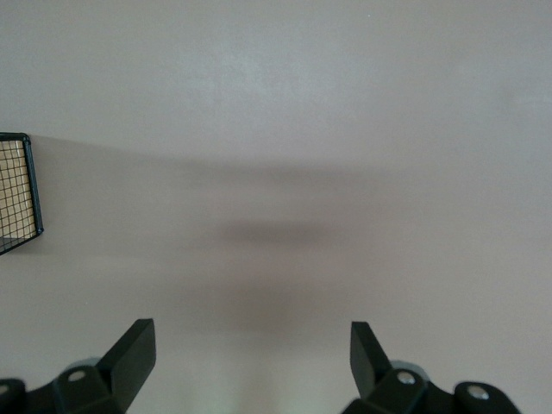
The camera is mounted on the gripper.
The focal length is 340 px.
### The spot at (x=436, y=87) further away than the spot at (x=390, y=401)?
Yes

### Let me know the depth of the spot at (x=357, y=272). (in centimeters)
Approx. 57.1 cm

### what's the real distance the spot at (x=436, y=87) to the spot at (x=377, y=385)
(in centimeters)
Approx. 49.8 cm

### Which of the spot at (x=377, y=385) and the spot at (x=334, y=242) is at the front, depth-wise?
The spot at (x=377, y=385)

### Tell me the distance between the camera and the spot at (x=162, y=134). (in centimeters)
Approx. 49.9 cm

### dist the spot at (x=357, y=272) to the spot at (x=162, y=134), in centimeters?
Approx. 38.7 cm

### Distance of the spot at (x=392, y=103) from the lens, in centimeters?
Approx. 50.0 cm

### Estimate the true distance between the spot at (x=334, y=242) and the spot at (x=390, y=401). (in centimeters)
Approx. 46.5 cm

